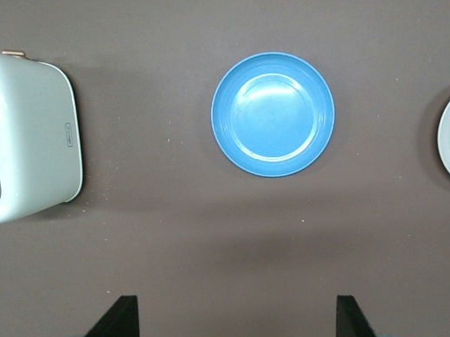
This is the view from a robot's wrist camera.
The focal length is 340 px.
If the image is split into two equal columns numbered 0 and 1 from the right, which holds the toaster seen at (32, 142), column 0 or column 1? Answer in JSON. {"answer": "column 1"}
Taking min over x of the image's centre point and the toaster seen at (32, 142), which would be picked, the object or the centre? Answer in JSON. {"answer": "the object"}
